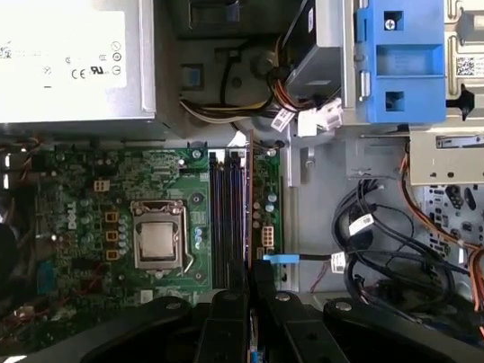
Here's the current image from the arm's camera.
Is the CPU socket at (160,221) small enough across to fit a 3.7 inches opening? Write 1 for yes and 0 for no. 1
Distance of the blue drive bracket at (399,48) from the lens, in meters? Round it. Approx. 0.19 meters
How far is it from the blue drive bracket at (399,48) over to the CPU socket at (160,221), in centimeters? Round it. Approx. 24 centimeters
